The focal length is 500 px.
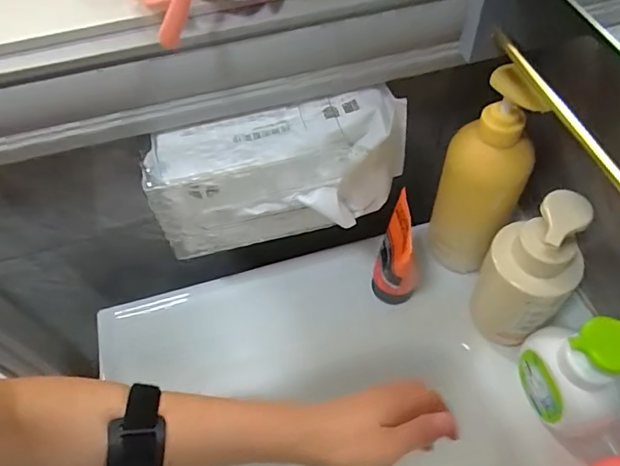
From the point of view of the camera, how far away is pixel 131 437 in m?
0.326

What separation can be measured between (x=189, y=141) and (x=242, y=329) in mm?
262

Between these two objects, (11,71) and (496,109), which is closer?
(11,71)

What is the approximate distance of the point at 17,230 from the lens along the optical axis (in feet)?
1.689

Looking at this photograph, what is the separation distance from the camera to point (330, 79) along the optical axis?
0.423m

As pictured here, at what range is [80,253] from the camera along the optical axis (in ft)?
1.885

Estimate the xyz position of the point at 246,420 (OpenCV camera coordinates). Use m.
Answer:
(-0.046, 0.135, 0.359)

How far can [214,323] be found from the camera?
0.590 metres

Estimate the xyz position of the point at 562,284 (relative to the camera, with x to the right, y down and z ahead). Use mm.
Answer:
(211, 43, 416)

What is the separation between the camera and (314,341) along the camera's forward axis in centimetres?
60.8

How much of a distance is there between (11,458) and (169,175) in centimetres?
21.8

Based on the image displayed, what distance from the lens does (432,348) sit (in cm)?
53.7

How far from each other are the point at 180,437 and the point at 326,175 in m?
0.235

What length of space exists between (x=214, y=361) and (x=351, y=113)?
35.3 centimetres

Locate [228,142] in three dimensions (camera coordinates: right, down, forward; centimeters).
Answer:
(-7.0, -7.7, 42.3)

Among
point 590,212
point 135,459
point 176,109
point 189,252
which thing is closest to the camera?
point 135,459

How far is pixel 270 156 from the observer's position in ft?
1.354

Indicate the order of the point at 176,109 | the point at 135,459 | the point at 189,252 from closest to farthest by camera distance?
1. the point at 135,459
2. the point at 176,109
3. the point at 189,252

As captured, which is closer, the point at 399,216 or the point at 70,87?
the point at 70,87

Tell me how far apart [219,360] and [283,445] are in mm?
269

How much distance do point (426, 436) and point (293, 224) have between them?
21.8cm

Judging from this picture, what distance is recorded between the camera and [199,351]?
60.3 centimetres

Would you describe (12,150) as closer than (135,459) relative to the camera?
No
